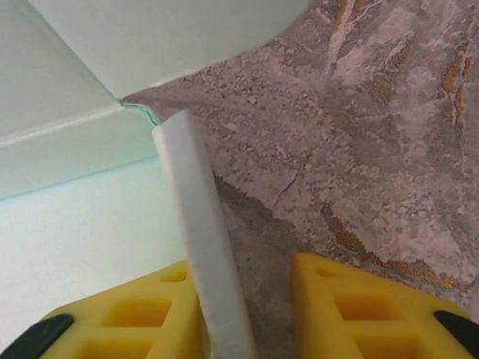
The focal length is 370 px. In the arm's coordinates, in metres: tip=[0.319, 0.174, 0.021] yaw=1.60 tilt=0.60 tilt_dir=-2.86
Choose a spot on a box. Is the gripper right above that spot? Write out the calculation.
Box: pixel (79, 5)
Going straight down, the gripper lands at: (254, 274)
Gap right in the image ≈ -0.050 m
Gap up in the image ≈ 0.075 m
Image right, in the arm's axes = (cos(yaw), sin(yaw)) = (cos(1.60), sin(1.60)) = (-0.029, 1.000)
Image up, in the arm's axes = (-sin(yaw), cos(yaw)) = (-1.000, -0.029)
Move = gap right · image right + gap up · image up = -0.050 · (-0.029, 1.000) + 0.075 · (-1.000, -0.029) = (-0.074, -0.052) m
Target = tip + move = (0.319, 0.174) + (-0.074, -0.052) = (0.245, 0.122) m
Distance to move = √((-0.074)² + (-0.052)²) = 0.090 m
Lined up (within 0.02 m)? 0.090 ≥ 0.02, so no
